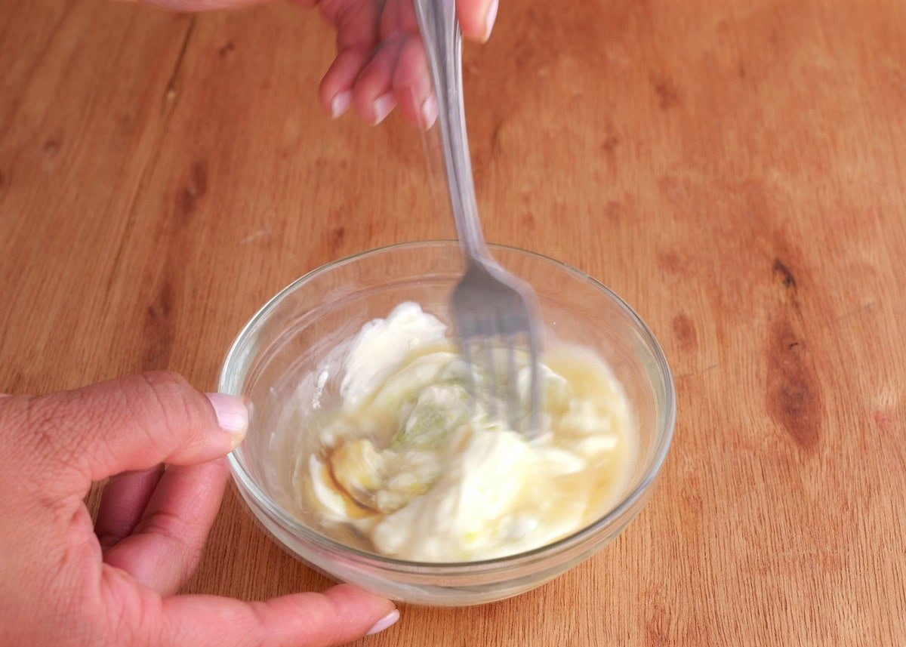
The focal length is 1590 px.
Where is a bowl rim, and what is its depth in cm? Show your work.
Pixel: (457, 565)
Opposite edges: (217, 388), (670, 439)
Apparent size = √((670 - 217)² + (439 - 388)²) = 456 px
Real size ≈ 12.1 cm
Depth = focal length × real size / apparent size = 1590 × 12.1 / 456 = 42.2 cm
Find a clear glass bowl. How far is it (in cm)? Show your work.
Pixel: (429, 284)
Opposite edges: (219, 389), (672, 411)
Apparent size = √((672 - 219)² + (411 - 389)²) = 454 px
Real size ≈ 13.8 cm
Depth = focal length × real size / apparent size = 1590 × 13.8 / 454 = 48.3 cm
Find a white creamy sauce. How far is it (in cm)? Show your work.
Pixel: (461, 449)
Opposite edges: (300, 455), (635, 455)
Apparent size = 635 - 300 = 335 px
Real size ≈ 9.8 cm
Depth = focal length × real size / apparent size = 1590 × 9.8 / 335 = 46.5 cm
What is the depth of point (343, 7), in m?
0.564
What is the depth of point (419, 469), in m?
0.462
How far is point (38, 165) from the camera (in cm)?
59.5
